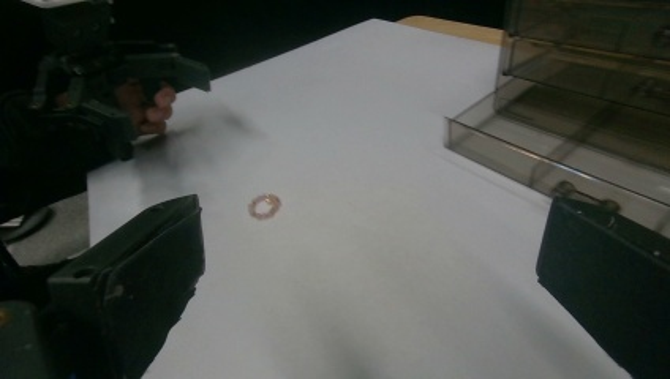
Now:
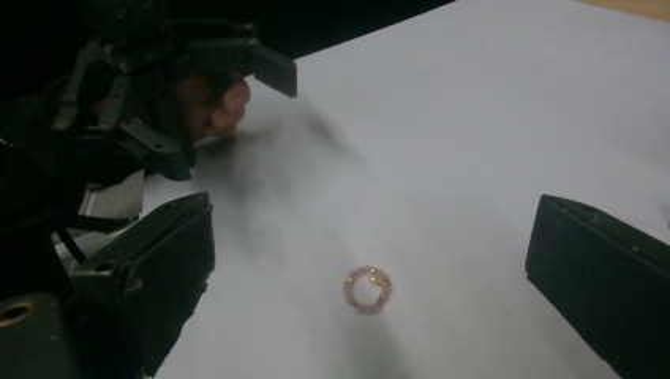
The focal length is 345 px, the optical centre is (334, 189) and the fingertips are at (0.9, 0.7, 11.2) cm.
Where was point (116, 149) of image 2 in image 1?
[76, 121]
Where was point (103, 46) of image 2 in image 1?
[59, 57]
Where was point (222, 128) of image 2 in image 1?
[155, 122]
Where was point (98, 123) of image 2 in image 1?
[61, 107]
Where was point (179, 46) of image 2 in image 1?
[118, 58]
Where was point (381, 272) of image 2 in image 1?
[274, 195]
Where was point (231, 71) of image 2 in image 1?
[159, 80]
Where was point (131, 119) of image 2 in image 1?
[90, 100]
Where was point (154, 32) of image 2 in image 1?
[98, 48]
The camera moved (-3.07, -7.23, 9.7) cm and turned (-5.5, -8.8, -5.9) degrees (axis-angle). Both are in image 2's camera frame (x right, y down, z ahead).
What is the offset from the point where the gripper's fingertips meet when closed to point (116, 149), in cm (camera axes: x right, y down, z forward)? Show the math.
In image 1: (76, 121)
Lens distortion: small
With the camera's turn undone = (76, 121) rotated by (5.5, 8.8, 5.9) degrees = (154, 72)
Disparity in y = 72 - 149 = -77 px
Pixels from centre = 72 - 189 = -117 px
Depth = (focal length * move down - pixels from centre * move ahead) / disparity = (345 * (-7.23) - (-117) * 9.7) / (-77) = (-2494.35 - (-1134.9)) / (-77) = -1359.45 / (-77) = 17.7 cm
Right of the camera = (x - centre x) * depth / focal length = (116 - 334) * 17.7 / 345 = -11.2 cm
Down from the camera = (y - centre y) * depth / focal length = (149 - 189) * 17.7 / 345 = -2.1 cm
Offset = (right, down, depth) - fingertips = (-11.2, -2.1, 17.7) - (0.9, 0.7, 11.2) = (-12.1, -2.8, 6.5) cm
Between the fingers? no
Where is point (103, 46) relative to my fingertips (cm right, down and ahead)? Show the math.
In image 1: (59, 57)
Lens distortion: small
With the camera's turn undone = (59, 57) rotated by (5.5, 8.8, 5.9) degrees = (142, 9)
Disparity in x = 142 - 103 = 39 px
Pixels from centre = 142 - 334 = -192 px
Depth = (focal length * move right - pixels from centre * move ahead) / disparity = (345 * (-3.07) - (-192) * 9.7) / 39 = (-1059.15 - (-1862.4)) / 39 = 803.25 / 39 = 20.6 cm
Right of the camera ≈ -14.0 cm
Down from the camera ≈ -8.6 cm
Offset = (right, down, depth) - fingertips = (-14.0, -8.6, 20.6) - (0.9, 0.7, 11.2) = (-14.9, -9.3, 9.4) cm
Between the fingers? no
